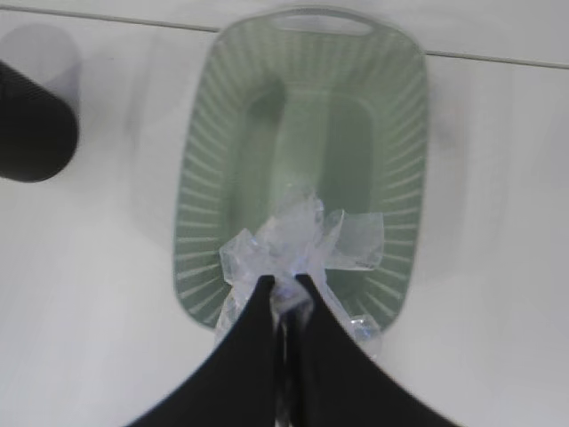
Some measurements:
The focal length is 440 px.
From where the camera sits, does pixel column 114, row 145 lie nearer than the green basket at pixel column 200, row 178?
No.

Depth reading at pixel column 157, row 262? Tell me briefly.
Estimated at 14.5 in.

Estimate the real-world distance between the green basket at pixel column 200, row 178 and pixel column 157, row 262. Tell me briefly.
Close to 3.8 in.

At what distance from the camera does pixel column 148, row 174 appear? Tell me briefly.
Roughly 14.8 in.

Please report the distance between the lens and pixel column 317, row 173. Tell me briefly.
Maybe 14.5 in.

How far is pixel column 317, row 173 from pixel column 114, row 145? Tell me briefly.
About 7.0 in, straight-line.

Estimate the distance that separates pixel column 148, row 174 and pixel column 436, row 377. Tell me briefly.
Around 11.4 in, point to point.

